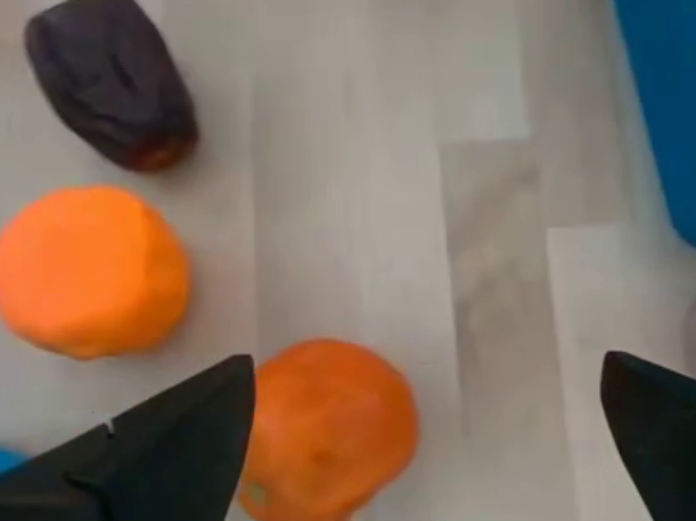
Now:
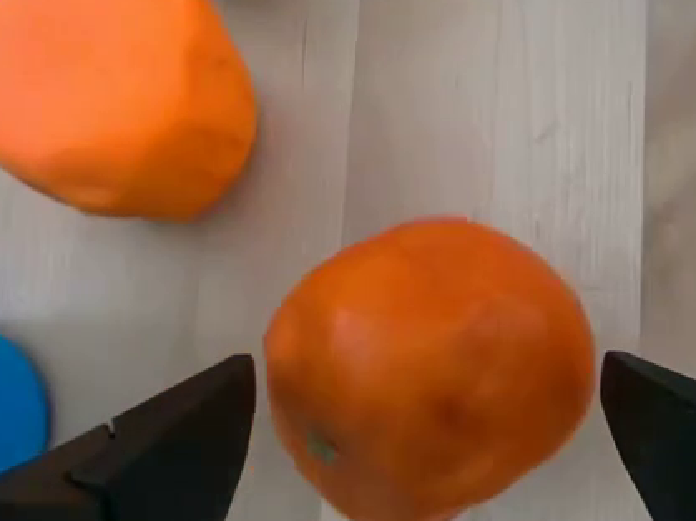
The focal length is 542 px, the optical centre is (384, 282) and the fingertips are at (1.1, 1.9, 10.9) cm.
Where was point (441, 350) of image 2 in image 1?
[317, 425]
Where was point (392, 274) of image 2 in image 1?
[288, 382]
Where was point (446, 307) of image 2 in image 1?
[319, 400]
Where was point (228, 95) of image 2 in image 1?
[170, 270]
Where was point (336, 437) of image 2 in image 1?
[268, 478]
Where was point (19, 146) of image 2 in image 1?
[37, 324]
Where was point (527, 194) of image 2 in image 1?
[379, 305]
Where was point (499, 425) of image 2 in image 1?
[356, 464]
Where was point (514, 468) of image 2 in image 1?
[372, 485]
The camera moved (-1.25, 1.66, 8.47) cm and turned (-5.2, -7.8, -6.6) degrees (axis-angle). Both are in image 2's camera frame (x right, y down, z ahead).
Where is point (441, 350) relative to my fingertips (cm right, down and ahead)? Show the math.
Same point in image 1: (317, 425)
Lens distortion: small
Without the rotation = (317, 425) rotated by (5.2, 7.8, 6.6) degrees = (379, 368)
Shift in x = 379 - 441 = -62 px
Pixels from centre = 379 - 384 = -5 px
Depth = (focal length * move right - pixels from centre * move ahead) / shift = (542 * (-1.25) - (-5) * 8.47) / (-62) = (-677.5 - (-42.35)) / (-62) = -635.15 / (-62) = 10.2 cm
Right of the camera = (x - centre x) * depth / focal length = (441 - 384) * 10.2 / 542 = 1.1 cm
Down from the camera = (y - centre y) * depth / focal length = (350 - 282) * 10.2 / 542 = 1.3 cm
From the fingertips = (right, down, depth) - fingertips = (1.1, 1.3, 10.2) - (1.1, 1.9, 10.9) = (0.0, -0.6, -0.7) cm
Is that point where the fingertips would close? yes
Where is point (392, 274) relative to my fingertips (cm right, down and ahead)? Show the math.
Same point in image 1: (288, 382)
Lens distortion: small
Without the rotation = (288, 382) rotated by (5.2, 7.8, 6.6) degrees = (356, 324)
Shift in y = 324 - 274 = 50 px
Pixels from centre = 324 - 282 = 42 px
Depth = (focal length * move down - pixels from centre * move ahead) / shift = (542 * 1.66 - 42 * 8.47) / 50 = (899.72 - 355.74) / 50 = 543.98 / 50 = 10.9 cm
Right of the camera = (x - centre x) * depth / focal length = (392 - 384) * 10.9 / 542 = 0.2 cm
Down from the camera = (y - centre y) * depth / focal length = (274 - 282) * 10.9 / 542 = -0.2 cm
From the fingertips = (right, down, depth) - fingertips = (0.2, -0.2, 10.9) - (1.1, 1.9, 10.9) = (-0.9, -2.1, 0.0) cm
Is that point where the fingertips would close? no
